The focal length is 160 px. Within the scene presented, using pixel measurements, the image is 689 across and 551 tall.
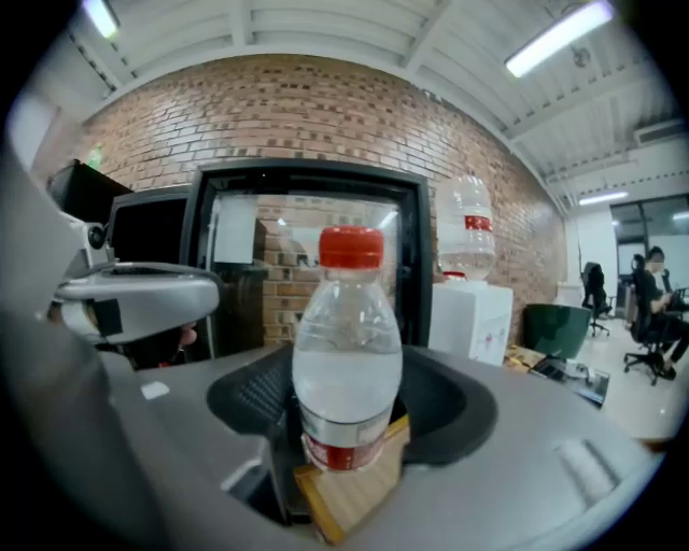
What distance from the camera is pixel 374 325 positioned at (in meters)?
0.065

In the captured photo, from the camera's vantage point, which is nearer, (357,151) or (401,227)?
(401,227)

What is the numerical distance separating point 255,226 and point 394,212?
219 mm

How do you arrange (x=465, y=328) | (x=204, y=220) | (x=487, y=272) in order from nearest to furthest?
(x=204, y=220) < (x=465, y=328) < (x=487, y=272)

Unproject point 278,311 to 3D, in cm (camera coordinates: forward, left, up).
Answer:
(23.2, 10.3, -6.5)

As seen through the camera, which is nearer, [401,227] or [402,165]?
[401,227]

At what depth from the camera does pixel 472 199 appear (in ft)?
1.718

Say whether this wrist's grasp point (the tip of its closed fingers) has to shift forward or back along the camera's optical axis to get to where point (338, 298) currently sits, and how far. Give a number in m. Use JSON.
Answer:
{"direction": "back", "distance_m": 0.035}

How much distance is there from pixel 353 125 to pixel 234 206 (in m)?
0.860

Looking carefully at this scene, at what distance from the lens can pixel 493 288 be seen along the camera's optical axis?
1.501 ft

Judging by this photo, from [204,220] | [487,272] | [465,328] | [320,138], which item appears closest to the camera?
[204,220]

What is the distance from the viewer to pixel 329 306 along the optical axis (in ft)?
0.235

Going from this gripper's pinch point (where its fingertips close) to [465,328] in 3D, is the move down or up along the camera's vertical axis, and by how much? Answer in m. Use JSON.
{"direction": "down", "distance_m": 0.144}

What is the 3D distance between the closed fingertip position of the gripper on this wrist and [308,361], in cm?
3.9

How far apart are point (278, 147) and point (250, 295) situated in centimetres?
73.7

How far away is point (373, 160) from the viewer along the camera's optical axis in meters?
0.725

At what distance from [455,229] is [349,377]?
0.697 metres

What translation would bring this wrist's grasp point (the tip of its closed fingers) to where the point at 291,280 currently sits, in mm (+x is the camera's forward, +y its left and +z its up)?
(129, 75, 36)

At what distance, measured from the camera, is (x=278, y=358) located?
69 millimetres

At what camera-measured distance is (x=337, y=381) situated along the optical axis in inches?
2.47

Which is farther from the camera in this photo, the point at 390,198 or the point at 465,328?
the point at 465,328

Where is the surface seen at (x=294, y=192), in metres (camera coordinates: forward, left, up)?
(0.226, 0.077, 0.116)

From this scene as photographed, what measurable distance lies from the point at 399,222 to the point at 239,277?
263 millimetres

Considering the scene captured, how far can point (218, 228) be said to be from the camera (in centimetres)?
21.1

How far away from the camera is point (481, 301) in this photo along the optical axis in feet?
1.401

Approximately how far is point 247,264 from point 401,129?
111.1 centimetres

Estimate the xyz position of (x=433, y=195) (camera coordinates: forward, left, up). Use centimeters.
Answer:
(80.8, -49.6, 41.8)
